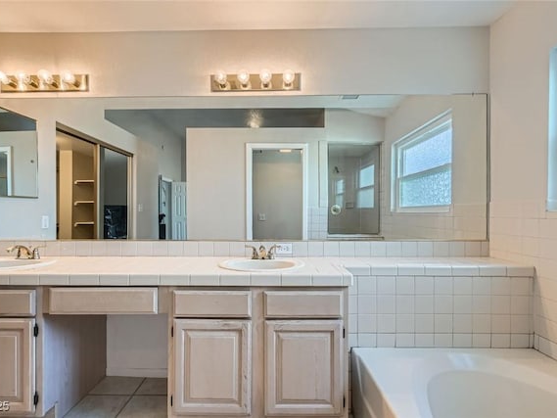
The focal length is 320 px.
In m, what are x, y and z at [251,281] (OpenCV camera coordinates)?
(-0.14, 0.35, 1.56)

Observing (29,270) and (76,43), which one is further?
(76,43)

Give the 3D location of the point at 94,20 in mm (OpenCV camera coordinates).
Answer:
(-1178, -1209, 2003)

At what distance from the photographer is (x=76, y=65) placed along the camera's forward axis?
7.04ft

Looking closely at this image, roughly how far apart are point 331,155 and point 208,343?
1.40 metres

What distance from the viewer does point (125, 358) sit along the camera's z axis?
7.22 ft

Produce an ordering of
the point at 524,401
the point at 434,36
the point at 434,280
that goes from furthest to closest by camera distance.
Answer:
the point at 434,36 → the point at 434,280 → the point at 524,401

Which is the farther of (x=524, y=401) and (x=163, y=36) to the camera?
(x=163, y=36)

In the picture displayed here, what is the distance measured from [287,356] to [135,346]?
4.09 feet

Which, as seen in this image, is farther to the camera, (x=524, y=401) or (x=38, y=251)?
(x=38, y=251)

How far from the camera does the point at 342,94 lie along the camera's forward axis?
7.15 ft

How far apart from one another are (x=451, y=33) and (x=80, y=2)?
7.69ft

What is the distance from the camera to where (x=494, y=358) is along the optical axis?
5.51 ft

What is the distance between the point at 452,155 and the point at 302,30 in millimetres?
1312

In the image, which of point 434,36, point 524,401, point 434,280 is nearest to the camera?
point 524,401

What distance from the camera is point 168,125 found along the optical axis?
218cm

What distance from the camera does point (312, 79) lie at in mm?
2180

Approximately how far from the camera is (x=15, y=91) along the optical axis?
2135 mm

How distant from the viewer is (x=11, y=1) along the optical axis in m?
1.82

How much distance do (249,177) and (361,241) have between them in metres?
0.88

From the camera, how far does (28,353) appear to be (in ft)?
5.03

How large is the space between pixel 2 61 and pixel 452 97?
3.07 meters

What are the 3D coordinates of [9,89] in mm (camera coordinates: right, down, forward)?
(-1846, -819, 2125)
